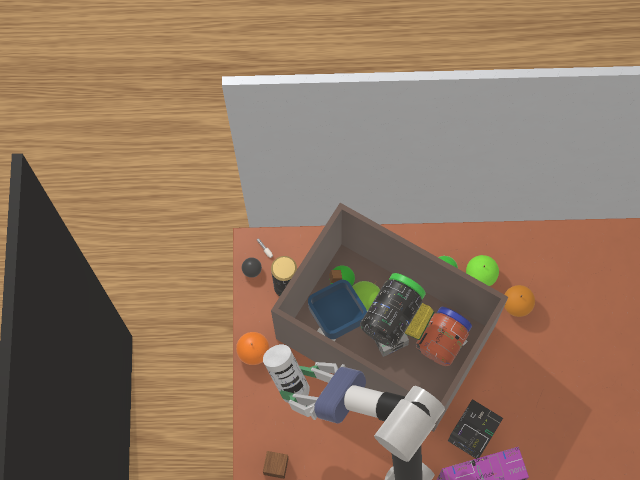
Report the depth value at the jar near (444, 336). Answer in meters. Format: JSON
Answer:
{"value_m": 2.57}
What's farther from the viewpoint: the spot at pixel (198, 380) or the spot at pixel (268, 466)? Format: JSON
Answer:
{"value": "spot at pixel (198, 380)"}
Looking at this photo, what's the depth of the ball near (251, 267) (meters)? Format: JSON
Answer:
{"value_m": 2.67}
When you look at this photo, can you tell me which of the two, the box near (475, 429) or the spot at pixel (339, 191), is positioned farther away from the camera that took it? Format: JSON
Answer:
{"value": "spot at pixel (339, 191)"}
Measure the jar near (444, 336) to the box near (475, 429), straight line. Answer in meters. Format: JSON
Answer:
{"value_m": 0.20}
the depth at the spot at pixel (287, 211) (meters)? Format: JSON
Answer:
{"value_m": 3.40}
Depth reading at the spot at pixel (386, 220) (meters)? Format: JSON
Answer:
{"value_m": 3.49}
